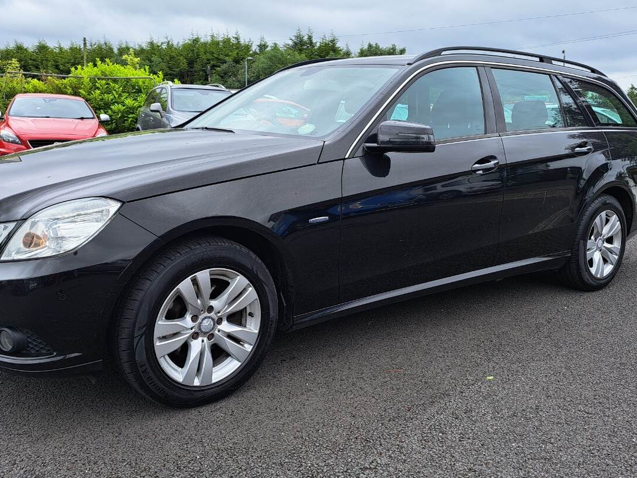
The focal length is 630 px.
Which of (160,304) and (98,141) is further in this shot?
(98,141)

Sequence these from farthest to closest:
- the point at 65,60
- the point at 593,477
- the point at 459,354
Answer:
1. the point at 65,60
2. the point at 459,354
3. the point at 593,477

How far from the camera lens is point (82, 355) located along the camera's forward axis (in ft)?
8.32

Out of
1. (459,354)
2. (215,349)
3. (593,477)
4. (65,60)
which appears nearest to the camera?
(593,477)

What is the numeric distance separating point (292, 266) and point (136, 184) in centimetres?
85

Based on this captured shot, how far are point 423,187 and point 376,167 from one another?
34 cm

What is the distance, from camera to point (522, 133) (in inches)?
162

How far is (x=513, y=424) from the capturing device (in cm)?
282

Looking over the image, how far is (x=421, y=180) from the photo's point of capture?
11.4ft

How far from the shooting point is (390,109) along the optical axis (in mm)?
3443

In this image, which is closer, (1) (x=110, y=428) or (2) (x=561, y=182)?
(1) (x=110, y=428)

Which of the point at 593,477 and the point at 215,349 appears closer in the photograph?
the point at 593,477

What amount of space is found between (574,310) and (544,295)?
1.13ft

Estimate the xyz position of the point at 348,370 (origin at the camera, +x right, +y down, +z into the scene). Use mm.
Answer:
(156, 696, 3321)

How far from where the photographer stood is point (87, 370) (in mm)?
2569

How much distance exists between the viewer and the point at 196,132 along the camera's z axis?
3.83m

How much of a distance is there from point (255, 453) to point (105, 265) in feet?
3.17

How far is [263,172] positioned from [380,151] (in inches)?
27.3

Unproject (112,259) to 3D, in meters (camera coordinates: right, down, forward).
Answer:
(-0.83, 0.08, 2.48)

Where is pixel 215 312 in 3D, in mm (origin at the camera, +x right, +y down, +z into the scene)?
(-462, 332, 2801)

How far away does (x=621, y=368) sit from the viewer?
3456 millimetres

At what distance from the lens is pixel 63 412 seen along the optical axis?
279 centimetres

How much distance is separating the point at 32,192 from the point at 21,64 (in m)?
54.7
